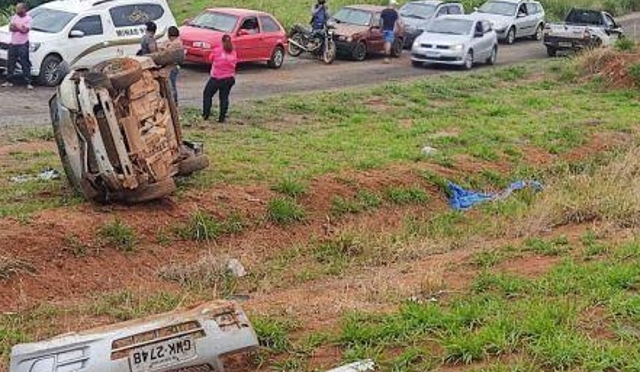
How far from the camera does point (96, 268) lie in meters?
9.69

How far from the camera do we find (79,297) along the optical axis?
9077 millimetres

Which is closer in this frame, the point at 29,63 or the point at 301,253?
the point at 301,253

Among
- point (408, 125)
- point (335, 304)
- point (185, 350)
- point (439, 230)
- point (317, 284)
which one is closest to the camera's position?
point (185, 350)

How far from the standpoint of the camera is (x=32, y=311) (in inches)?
333

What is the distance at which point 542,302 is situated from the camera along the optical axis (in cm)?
694

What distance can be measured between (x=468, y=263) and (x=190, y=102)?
32.0 feet

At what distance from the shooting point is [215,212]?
11.2 meters

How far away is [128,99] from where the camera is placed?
10.2m

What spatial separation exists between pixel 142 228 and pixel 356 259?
2.41m

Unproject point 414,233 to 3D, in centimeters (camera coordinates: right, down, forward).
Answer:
(117, 59, 1148)

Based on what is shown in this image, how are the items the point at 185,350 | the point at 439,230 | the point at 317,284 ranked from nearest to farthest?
the point at 185,350
the point at 317,284
the point at 439,230

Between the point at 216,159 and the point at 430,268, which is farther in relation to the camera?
the point at 216,159

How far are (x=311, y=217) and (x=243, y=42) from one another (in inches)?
432

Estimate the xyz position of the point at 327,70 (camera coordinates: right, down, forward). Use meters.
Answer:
(0.19, -2.93, 23.51)

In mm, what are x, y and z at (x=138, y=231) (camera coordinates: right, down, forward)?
(-2006, 505, 10350)

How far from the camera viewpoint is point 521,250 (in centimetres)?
927

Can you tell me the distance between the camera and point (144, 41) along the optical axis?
626 inches

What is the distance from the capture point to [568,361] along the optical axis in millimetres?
5635

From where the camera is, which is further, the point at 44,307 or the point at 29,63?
the point at 29,63

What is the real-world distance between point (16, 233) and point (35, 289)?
2.76ft

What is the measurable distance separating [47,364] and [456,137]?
11.0 meters

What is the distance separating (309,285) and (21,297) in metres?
2.71
